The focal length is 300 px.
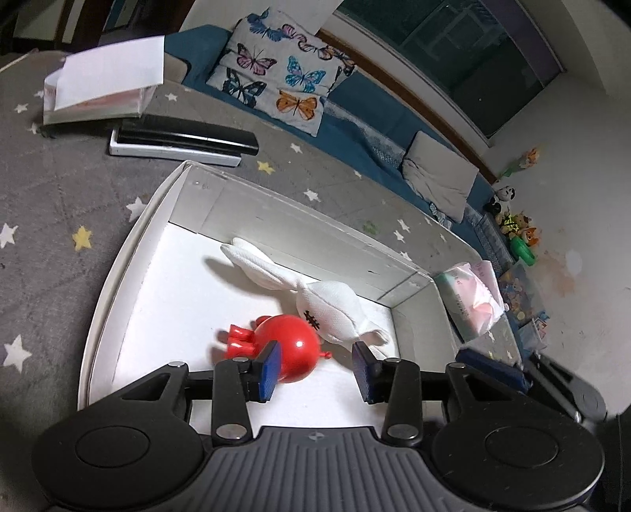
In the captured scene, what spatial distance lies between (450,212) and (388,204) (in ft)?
5.281

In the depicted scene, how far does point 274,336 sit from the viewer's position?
0.186m

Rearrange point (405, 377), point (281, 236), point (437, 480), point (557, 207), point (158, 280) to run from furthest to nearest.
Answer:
point (557, 207) > point (281, 236) > point (158, 280) > point (405, 377) > point (437, 480)

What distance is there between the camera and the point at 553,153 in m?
1.777

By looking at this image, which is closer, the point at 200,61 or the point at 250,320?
the point at 250,320

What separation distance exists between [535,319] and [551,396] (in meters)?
1.910

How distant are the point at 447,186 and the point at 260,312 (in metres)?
1.996

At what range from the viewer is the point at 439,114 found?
2130mm

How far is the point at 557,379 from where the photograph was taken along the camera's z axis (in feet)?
0.491

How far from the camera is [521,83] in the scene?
1.911 meters

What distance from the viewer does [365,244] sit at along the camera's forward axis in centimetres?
27.1

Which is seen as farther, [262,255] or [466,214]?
[466,214]

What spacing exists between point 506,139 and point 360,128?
6.021 ft

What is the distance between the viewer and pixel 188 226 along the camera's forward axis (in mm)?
236

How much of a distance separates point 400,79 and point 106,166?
2.402 metres

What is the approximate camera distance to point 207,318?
21.0cm

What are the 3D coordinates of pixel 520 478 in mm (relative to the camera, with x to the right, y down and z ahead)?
(41, 40, 37)

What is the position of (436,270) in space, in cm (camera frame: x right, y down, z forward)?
(21.6, -1.2, 50.2)

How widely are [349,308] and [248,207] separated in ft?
0.381

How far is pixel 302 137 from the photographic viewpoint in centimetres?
126.3

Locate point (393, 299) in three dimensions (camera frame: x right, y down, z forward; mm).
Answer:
(90, 26, 339)

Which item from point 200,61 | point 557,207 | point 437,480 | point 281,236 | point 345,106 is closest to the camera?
point 437,480

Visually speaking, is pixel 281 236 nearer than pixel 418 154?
Yes
